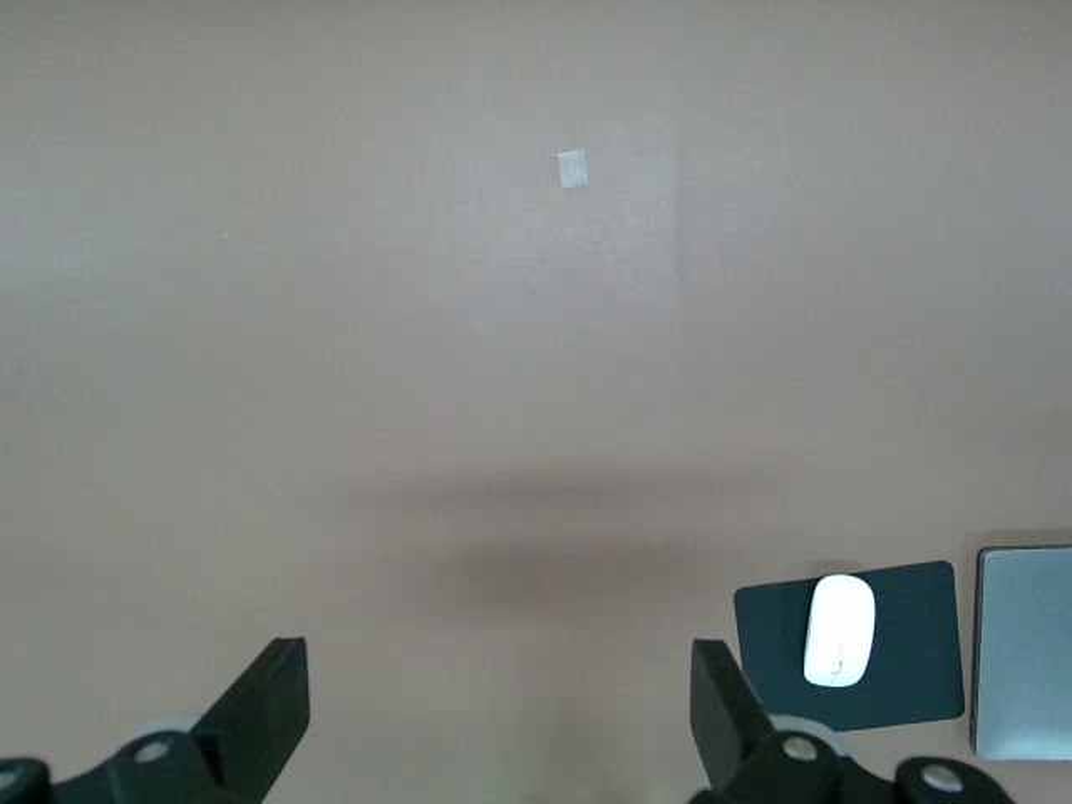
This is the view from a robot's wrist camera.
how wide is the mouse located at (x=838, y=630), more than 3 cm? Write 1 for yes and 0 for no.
1
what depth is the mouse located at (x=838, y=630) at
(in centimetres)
The depth is 60.7 cm.
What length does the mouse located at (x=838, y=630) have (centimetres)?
It measures roughly 11.2 cm.
